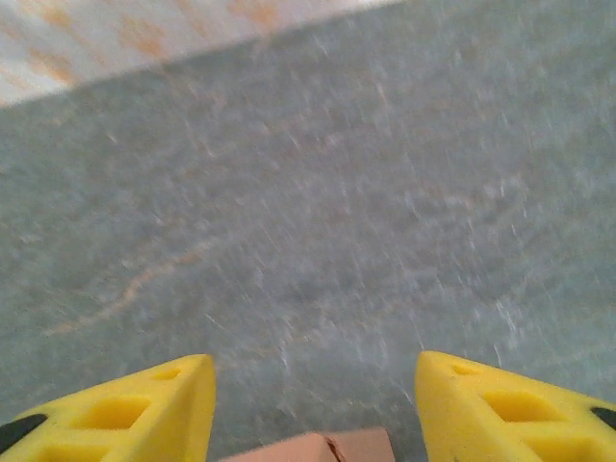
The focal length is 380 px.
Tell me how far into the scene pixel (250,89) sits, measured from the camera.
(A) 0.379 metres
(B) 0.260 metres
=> A
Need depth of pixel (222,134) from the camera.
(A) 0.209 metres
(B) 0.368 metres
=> B
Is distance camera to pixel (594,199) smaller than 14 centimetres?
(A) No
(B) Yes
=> A
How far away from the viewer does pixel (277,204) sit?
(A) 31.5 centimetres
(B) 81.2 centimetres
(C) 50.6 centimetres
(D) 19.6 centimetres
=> A
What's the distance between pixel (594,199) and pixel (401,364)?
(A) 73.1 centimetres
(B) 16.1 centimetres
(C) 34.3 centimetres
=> B
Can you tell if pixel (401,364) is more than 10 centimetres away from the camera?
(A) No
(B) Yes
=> B
